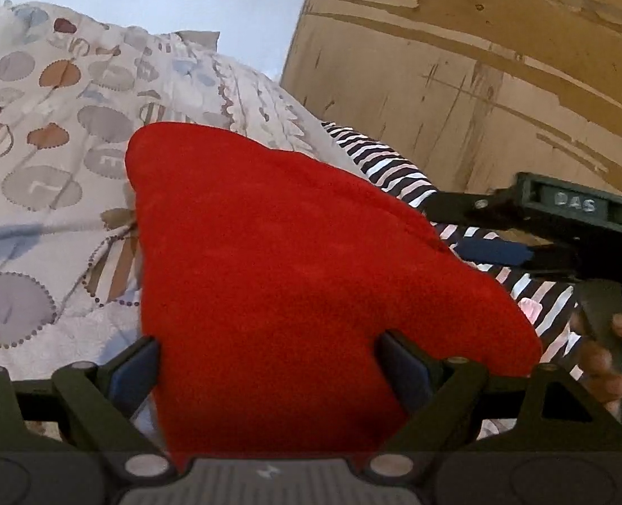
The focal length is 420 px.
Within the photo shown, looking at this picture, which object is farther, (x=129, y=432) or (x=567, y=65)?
(x=567, y=65)

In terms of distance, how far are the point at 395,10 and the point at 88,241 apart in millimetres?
1114

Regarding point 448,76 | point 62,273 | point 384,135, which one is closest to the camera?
point 62,273

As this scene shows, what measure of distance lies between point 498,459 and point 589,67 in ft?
2.774

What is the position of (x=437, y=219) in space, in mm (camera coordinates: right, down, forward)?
(71, -18, 225)

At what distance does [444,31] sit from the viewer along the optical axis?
2.952ft

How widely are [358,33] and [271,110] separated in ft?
2.471

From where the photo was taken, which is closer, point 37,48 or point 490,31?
point 37,48

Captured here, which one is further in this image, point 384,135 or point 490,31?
point 384,135

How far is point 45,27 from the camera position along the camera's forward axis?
47.4cm

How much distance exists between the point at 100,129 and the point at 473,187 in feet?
2.492

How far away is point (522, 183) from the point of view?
0.591ft

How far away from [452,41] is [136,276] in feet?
3.119

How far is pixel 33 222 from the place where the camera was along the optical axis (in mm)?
236

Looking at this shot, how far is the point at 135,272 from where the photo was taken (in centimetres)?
24.1

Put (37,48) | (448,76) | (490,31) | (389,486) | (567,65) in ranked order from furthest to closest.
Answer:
(448,76), (490,31), (567,65), (37,48), (389,486)

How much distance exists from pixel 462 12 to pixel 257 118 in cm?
65.6

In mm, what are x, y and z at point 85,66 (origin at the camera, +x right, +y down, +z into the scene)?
(-304, -258, 471)

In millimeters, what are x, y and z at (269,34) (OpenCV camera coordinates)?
(-142, -833, 1437)

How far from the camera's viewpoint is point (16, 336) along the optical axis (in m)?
0.168

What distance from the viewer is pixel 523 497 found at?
4.9cm

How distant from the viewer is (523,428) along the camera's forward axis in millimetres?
68

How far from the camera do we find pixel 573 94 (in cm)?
65.0
